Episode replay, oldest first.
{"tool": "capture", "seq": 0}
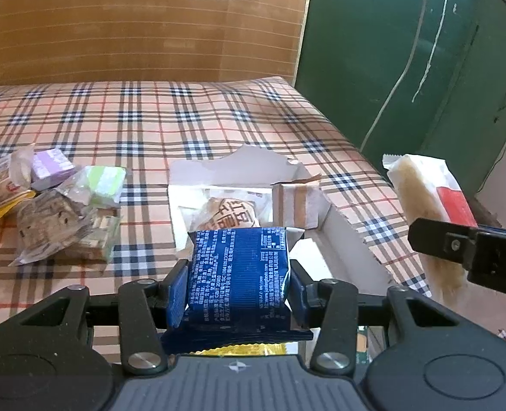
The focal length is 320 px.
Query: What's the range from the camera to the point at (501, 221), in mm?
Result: 1085
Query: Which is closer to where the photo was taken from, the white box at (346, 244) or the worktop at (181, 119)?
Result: white box
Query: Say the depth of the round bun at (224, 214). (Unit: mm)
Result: 264
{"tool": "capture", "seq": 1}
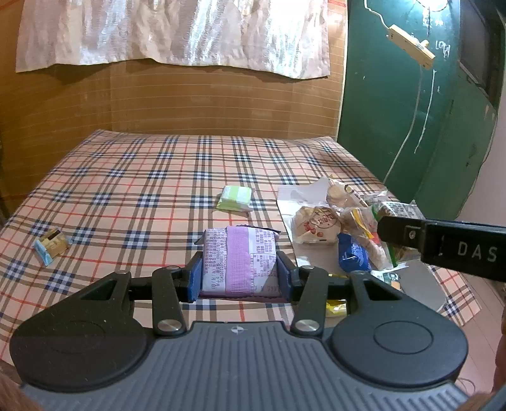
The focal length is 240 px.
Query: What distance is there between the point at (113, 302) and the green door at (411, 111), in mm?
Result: 958
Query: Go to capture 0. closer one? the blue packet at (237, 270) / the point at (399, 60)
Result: blue packet at (237, 270)
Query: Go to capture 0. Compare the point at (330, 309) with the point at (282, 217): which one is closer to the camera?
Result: point at (330, 309)
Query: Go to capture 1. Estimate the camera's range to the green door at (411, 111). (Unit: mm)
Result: 650
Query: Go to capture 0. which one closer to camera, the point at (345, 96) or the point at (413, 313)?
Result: point at (413, 313)
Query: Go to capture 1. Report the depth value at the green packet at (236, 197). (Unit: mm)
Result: 414
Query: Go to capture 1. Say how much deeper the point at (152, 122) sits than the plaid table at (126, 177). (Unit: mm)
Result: 354
